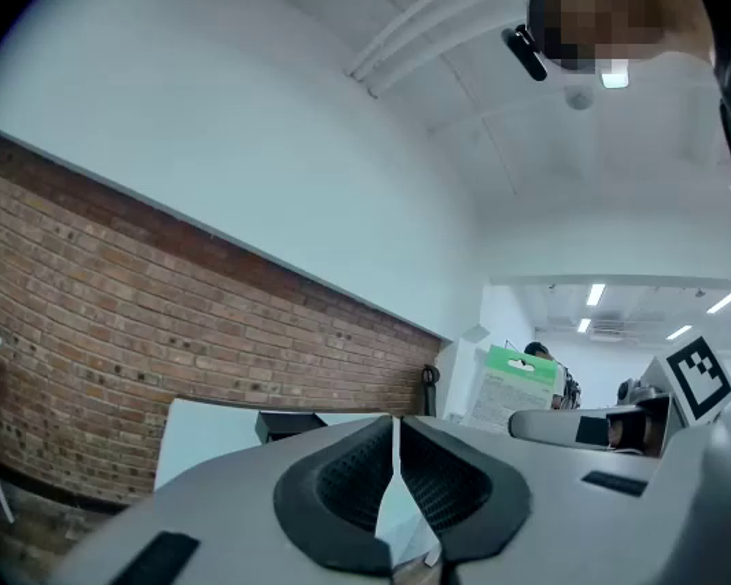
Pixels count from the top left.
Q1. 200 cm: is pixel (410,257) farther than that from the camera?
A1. no

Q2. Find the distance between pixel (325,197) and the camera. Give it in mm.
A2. 993

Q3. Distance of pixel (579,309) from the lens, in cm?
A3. 351.9

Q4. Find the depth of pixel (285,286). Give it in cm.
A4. 100.1

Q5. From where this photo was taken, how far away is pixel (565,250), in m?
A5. 1.332

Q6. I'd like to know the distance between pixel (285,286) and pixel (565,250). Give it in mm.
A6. 2188

